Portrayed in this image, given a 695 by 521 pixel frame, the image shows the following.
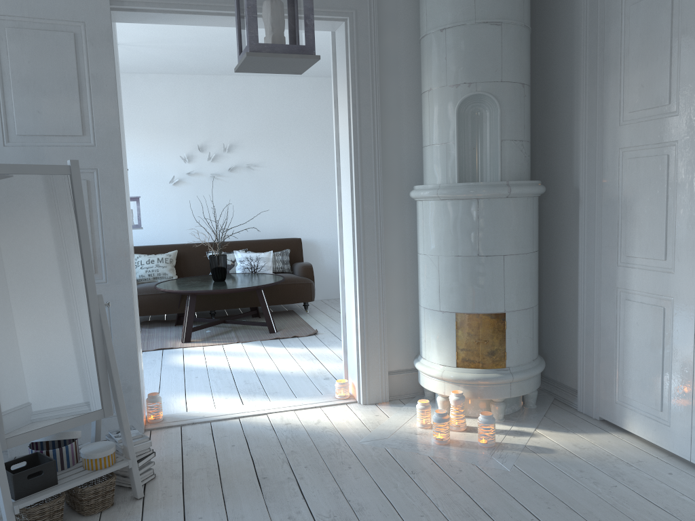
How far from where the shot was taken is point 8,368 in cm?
237

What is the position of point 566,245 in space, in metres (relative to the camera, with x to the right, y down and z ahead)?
(1.32, -0.15, 3.63)

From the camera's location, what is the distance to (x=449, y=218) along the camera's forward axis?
3307mm

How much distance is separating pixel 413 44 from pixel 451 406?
216 cm

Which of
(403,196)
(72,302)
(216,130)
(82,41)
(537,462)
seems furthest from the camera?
(216,130)

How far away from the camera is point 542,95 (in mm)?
3756

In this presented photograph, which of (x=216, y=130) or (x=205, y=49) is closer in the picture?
(x=205, y=49)

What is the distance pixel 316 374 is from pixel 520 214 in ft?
6.48

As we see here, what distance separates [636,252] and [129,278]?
2.64m

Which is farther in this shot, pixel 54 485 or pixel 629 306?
pixel 629 306

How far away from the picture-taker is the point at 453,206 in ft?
10.8

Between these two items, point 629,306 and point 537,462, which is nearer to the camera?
point 537,462

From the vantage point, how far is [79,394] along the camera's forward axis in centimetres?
259

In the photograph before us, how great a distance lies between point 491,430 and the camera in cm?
304

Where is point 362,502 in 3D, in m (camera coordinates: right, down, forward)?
(0.06, 0.98, 2.55)

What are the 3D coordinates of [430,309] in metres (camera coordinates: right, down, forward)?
(0.48, 0.22, 3.48)

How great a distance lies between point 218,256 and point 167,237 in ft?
4.80

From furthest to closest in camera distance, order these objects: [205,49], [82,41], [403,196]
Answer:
[205,49], [403,196], [82,41]

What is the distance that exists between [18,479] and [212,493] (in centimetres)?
78

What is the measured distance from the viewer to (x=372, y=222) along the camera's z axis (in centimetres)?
365

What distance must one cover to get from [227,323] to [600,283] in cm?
392

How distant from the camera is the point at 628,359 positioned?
3.11m

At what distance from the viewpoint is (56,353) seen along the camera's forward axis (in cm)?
252
